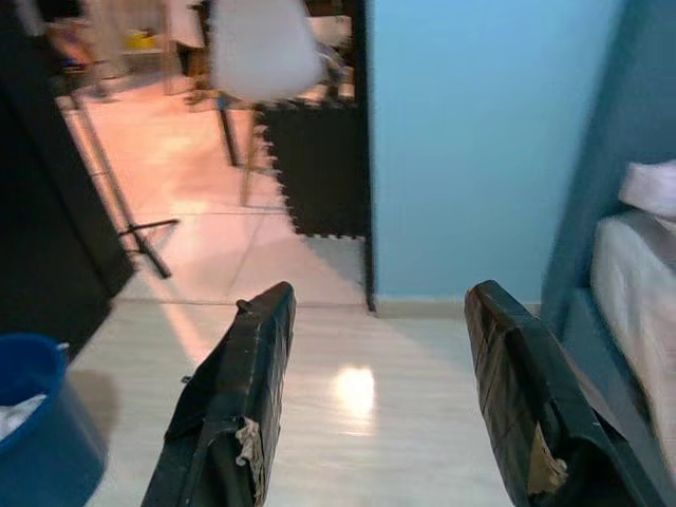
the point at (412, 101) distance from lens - 80.0 cm.
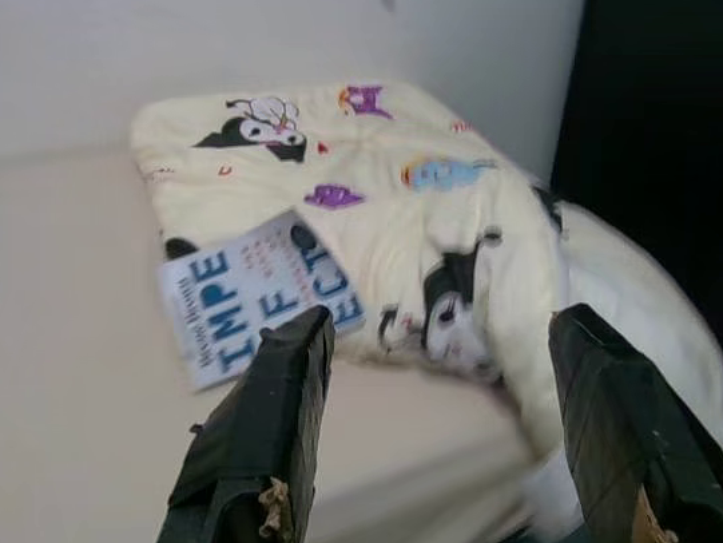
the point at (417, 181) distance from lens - 84.9 cm.
